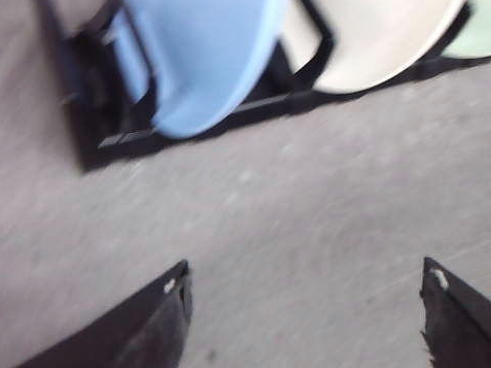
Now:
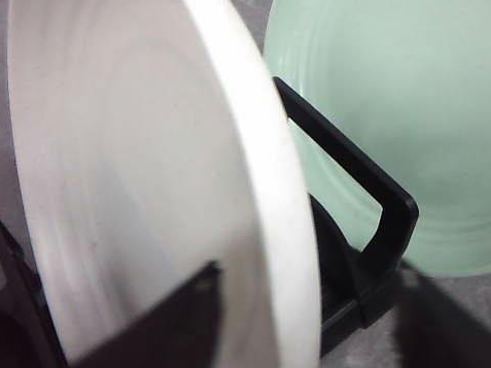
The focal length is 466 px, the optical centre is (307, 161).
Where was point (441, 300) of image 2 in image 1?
on the gripper
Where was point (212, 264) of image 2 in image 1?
on the gripper
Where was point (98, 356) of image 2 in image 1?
on the gripper
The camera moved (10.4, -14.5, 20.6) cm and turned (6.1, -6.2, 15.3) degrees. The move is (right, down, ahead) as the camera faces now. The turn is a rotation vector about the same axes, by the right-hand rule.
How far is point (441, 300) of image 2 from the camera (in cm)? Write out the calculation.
Match in image 1: it moves with the camera, so can't triangulate
Depth ≈ 10.3 cm
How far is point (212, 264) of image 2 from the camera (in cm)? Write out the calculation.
Match in image 1: it moves with the camera, so can't triangulate
Depth ≈ 12.3 cm
